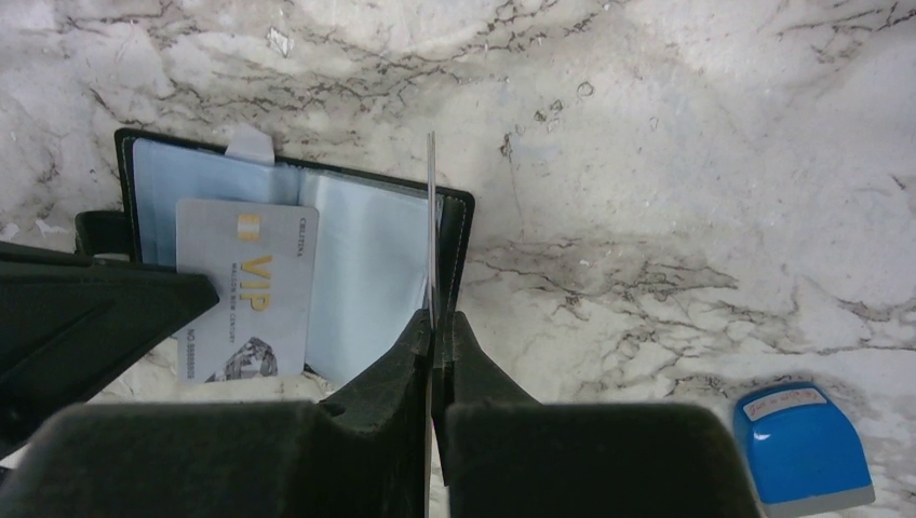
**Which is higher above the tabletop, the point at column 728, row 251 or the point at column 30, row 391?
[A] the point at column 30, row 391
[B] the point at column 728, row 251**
[A] the point at column 30, row 391

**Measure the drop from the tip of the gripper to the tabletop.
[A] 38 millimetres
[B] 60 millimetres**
[B] 60 millimetres

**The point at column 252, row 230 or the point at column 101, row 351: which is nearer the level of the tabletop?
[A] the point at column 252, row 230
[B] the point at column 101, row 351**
[A] the point at column 252, row 230

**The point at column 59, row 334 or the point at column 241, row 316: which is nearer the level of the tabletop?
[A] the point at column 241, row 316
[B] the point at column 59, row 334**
[A] the point at column 241, row 316

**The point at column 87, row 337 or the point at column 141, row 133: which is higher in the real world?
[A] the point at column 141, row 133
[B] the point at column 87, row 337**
[B] the point at column 87, row 337

